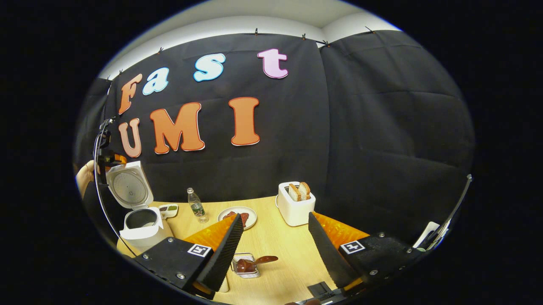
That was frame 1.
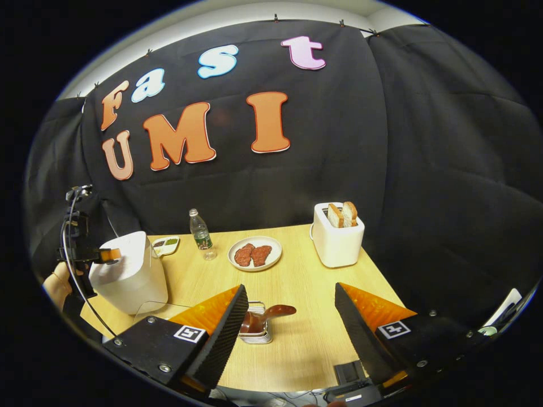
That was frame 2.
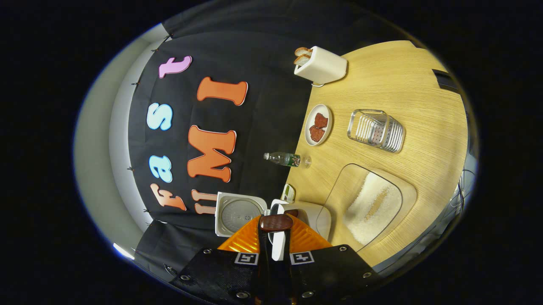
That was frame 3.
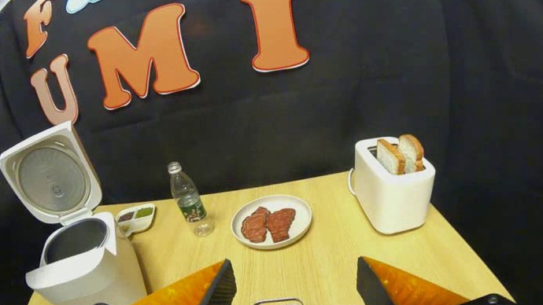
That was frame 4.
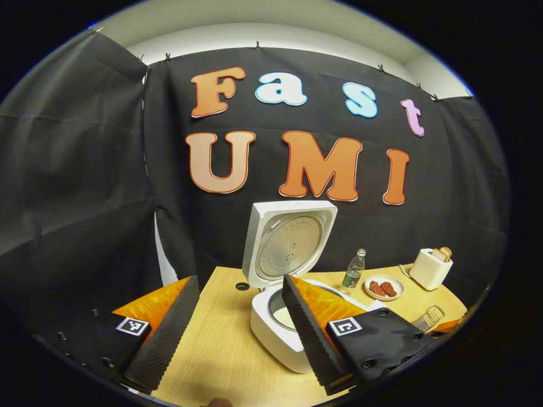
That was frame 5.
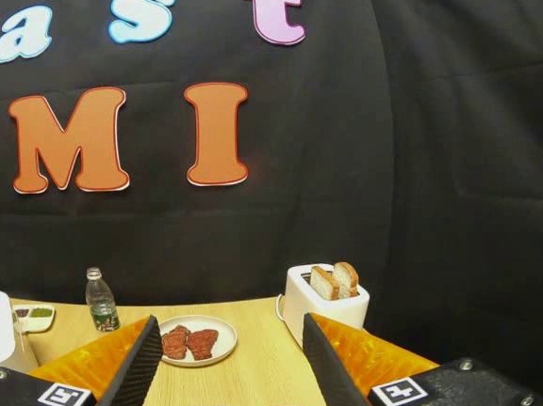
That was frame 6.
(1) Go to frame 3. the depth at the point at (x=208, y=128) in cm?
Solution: 74 centimetres.
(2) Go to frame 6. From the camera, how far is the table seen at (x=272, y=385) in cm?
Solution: 48 centimetres.
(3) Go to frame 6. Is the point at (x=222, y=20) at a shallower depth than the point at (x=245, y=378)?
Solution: No.
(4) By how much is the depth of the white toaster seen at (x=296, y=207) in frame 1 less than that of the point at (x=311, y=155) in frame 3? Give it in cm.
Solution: 17 centimetres.
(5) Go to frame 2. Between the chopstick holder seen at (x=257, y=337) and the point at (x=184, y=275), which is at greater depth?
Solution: The point at (x=184, y=275).
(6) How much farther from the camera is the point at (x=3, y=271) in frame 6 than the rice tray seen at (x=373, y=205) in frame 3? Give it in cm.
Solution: 44 centimetres.
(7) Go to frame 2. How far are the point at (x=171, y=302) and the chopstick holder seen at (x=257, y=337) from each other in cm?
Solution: 33 centimetres.
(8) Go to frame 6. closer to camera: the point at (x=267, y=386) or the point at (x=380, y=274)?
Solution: The point at (x=267, y=386).
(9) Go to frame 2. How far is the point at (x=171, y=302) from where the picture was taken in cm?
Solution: 43 centimetres.
